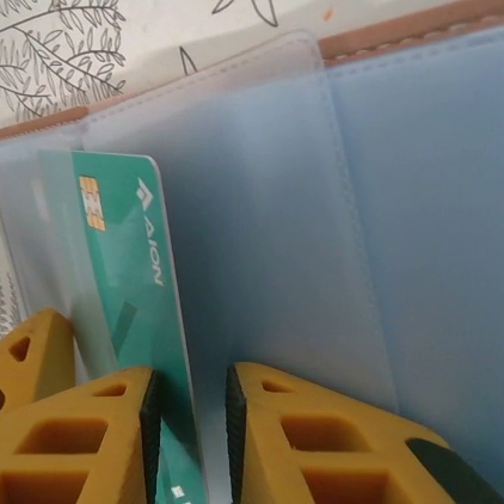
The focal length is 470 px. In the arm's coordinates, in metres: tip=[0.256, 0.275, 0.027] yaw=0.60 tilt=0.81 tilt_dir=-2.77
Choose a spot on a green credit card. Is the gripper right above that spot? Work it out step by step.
Green credit card: at (124, 277)
Going straight down, the gripper lands at: (194, 387)
Gap right in the picture ≈ -0.011 m
Gap up in the picture ≈ 0.022 m
Picture right, in the arm's axes = (cos(yaw), sin(yaw)) = (cos(0.60), sin(0.60)) = (0.825, 0.565)
Picture up, in the arm's axes = (-sin(yaw), cos(yaw)) = (-0.565, 0.825)
Move = gap right × picture right + gap up × picture up = -0.011 × (0.825, 0.565) + 0.022 × (-0.565, 0.825) = (-0.022, 0.012) m
Target = tip + move = (0.256, 0.275) + (-0.022, 0.012) = (0.234, 0.287) m
Length of the move = √((-0.022)² + 0.012²) = 0.025 m
Lined up (within 0.02 m)? 0.025 ≥ 0.02, so no
